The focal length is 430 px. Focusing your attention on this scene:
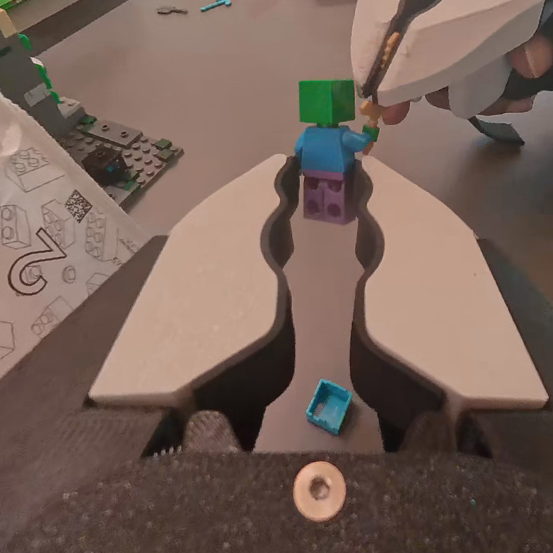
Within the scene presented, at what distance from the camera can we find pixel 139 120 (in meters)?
0.307

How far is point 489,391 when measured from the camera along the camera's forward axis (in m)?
0.065

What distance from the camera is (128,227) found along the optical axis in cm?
21.9

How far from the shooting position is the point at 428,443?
6.0 centimetres

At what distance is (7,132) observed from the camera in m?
0.173

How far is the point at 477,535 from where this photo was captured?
0.163 feet

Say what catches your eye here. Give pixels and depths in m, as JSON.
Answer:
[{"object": "minifigure", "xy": [325, 153], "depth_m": 0.122}, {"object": "orange sword", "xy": [371, 114], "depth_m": 0.123}]

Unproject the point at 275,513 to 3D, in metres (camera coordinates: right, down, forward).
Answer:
(0.001, 0.025, 0.054)

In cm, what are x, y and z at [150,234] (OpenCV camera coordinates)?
(-6.8, -2.7, 25.0)

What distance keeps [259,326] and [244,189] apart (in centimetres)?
4.4

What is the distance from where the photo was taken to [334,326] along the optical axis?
20.9 centimetres

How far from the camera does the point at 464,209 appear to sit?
0.238 m

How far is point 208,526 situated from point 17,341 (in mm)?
156

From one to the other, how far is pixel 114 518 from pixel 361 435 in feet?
0.473
